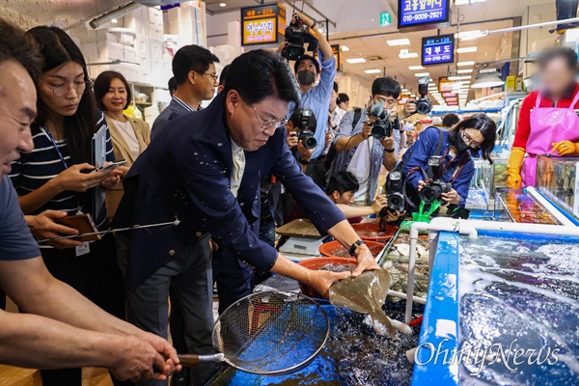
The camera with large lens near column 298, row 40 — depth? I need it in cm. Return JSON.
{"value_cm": 289}
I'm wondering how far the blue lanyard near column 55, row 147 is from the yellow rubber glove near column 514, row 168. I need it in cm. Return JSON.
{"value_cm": 234}
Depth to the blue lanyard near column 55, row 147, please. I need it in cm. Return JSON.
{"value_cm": 190}
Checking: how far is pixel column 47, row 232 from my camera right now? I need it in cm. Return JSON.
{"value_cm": 179}
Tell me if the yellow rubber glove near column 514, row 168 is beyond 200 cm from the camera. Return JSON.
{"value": true}
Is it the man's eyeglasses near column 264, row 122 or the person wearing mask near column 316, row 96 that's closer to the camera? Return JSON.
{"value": "man's eyeglasses"}
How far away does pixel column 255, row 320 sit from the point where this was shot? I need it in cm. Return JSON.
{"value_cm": 176}
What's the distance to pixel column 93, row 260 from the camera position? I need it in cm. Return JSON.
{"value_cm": 198}
